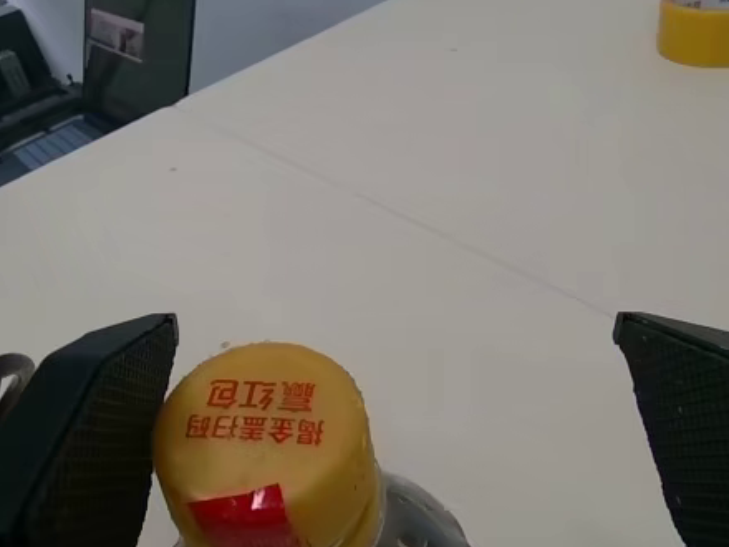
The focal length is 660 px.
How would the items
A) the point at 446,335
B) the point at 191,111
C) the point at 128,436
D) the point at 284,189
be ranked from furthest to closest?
the point at 191,111 > the point at 284,189 > the point at 446,335 > the point at 128,436

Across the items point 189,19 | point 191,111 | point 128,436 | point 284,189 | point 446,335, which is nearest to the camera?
point 128,436

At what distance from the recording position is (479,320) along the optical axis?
0.319m

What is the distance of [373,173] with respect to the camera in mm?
445

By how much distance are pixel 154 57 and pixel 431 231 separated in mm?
639

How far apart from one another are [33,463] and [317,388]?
1.55 inches

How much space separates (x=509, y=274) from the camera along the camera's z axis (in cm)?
34.2

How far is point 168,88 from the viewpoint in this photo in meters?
0.857

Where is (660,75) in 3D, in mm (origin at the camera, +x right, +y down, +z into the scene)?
(215, -145, 484)

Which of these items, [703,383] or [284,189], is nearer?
[703,383]

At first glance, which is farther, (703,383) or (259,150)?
(259,150)

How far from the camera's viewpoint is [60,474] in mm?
61

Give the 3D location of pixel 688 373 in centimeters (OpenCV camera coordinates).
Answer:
(4.2, 1.3, 8.6)

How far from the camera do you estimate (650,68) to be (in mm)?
493

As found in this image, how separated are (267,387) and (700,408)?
56 millimetres

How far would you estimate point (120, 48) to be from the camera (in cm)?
90.4

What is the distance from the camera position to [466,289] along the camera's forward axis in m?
0.338

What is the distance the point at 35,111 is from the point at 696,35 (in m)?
0.888

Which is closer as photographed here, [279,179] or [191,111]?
[279,179]

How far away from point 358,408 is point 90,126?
0.979 m

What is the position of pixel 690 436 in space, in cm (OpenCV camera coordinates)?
(4.2, 2.1, 8.5)

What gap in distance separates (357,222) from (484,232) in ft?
0.257

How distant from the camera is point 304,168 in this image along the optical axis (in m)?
0.470
